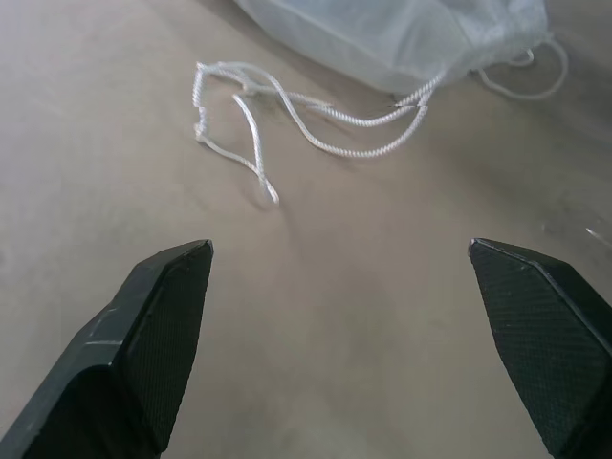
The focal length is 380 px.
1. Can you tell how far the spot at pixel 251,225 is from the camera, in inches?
Maybe 6.1 in.
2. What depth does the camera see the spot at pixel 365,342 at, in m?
Depth: 0.140 m.
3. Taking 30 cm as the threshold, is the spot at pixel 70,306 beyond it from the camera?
No
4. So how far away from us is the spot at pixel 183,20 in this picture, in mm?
About 222 mm.
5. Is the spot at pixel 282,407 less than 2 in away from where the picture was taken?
No
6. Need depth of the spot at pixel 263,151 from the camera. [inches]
About 7.1 in from the camera.
